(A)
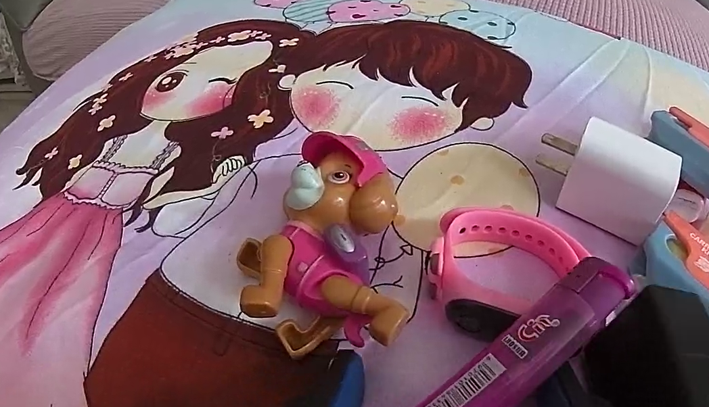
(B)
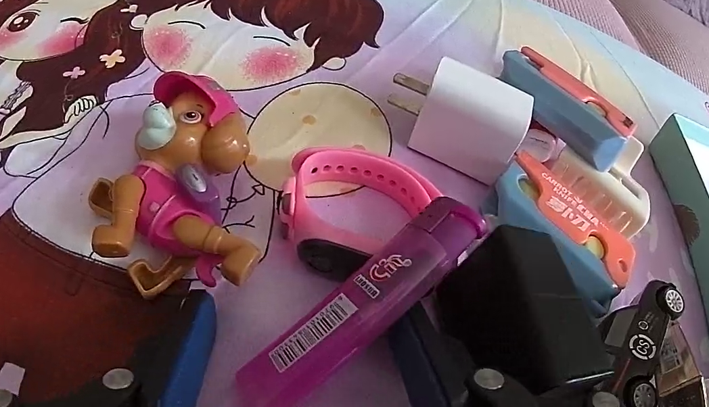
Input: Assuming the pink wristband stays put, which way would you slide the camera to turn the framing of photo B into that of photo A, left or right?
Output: left
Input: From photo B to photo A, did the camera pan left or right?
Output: left
